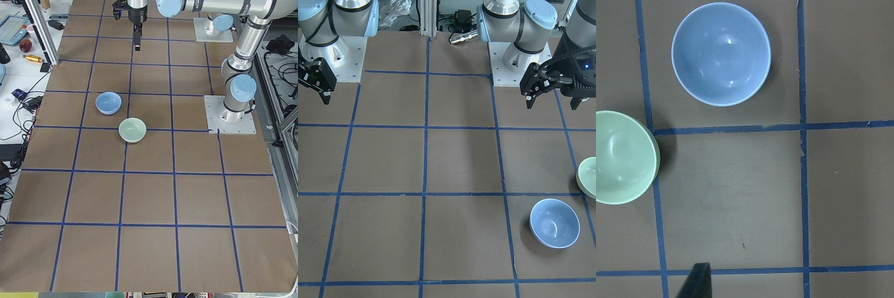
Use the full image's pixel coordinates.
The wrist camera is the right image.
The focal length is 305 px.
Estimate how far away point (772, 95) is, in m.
0.470
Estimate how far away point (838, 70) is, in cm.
46.1
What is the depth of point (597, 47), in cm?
46.6
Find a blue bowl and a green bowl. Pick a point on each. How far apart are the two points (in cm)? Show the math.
Blue bowl: at (721, 53), depth ≈ 45.3 cm
Green bowl: at (610, 156), depth ≈ 47.8 cm
Offset in the image plane ≈ 23.6 cm
Depth offset = 47.8 − 45.3 = 2.5 cm
Total distance = √(offset in the image plane² + depth offset²) = √(23.6² + 2.5²) = 23.7 cm
